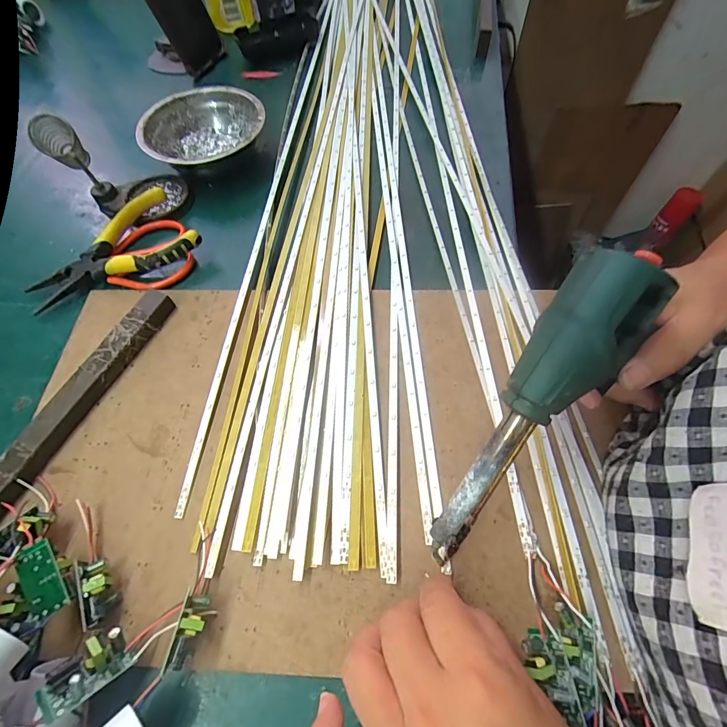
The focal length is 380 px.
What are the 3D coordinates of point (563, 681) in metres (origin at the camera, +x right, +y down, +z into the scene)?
(0.101, 0.161, 0.191)

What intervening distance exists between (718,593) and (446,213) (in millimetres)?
324

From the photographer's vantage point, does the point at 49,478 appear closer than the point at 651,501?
No

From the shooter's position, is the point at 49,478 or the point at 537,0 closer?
the point at 49,478

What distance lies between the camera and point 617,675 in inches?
7.95

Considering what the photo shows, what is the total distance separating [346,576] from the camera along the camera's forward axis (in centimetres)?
22.9

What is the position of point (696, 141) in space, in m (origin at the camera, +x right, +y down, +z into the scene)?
(0.671, -0.449, 0.763)

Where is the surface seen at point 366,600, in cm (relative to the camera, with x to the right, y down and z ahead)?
(0.2, 14.0, 22.3)

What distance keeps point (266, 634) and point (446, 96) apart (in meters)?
0.522

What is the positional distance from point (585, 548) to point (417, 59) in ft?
1.775

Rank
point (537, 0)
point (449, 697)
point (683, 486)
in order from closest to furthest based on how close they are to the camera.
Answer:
point (449, 697) → point (683, 486) → point (537, 0)

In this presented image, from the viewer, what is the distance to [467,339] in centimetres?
29.9

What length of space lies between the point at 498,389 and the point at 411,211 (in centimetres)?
19.4

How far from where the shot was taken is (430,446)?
26.2cm

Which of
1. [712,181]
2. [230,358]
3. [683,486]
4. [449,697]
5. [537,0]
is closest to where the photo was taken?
[449,697]

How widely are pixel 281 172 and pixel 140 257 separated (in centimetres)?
16.3

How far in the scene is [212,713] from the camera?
0.205 metres

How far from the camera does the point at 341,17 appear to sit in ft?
1.658

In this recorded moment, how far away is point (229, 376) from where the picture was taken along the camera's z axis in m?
0.290

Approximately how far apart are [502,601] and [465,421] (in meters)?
0.110

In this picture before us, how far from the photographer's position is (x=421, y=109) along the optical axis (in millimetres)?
418

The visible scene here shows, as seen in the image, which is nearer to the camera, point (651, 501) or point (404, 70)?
point (651, 501)

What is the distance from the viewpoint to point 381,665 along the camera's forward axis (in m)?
0.169
